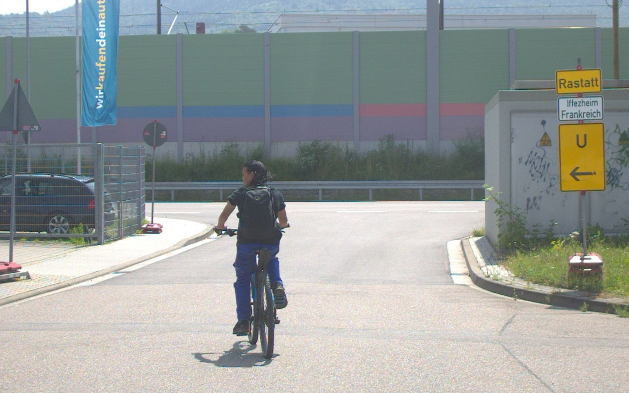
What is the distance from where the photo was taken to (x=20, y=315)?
52.8ft

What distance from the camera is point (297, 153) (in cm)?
6114

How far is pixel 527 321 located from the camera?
15.7m

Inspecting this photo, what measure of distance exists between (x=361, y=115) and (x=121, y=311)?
1763 inches

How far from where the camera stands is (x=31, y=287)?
19785 mm

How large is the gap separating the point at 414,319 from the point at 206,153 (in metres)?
46.4

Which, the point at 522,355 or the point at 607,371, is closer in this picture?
the point at 607,371

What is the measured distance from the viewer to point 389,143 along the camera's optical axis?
60.7 m

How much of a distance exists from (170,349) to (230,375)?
5.91 ft

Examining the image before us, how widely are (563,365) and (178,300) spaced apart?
6953mm

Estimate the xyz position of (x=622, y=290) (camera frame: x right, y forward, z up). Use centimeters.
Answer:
(383, 1817, -116)

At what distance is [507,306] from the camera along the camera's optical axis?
57.3ft

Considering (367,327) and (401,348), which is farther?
(367,327)

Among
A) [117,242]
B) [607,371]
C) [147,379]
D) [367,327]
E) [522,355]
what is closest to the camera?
[147,379]

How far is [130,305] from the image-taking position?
1721 centimetres

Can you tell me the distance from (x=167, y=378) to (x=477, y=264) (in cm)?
1528

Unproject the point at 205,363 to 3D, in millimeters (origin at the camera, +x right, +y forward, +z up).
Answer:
(-875, 11589, -1326)

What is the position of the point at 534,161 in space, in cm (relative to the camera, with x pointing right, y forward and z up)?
(386, 2553, 62)

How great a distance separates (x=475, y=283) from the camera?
21311 mm

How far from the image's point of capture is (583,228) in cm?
2548

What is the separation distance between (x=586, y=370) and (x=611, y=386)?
0.81 m

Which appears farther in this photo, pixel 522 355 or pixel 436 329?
pixel 436 329

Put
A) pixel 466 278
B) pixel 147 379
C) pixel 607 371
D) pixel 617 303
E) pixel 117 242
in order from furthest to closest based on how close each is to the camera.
1. pixel 117 242
2. pixel 466 278
3. pixel 617 303
4. pixel 607 371
5. pixel 147 379
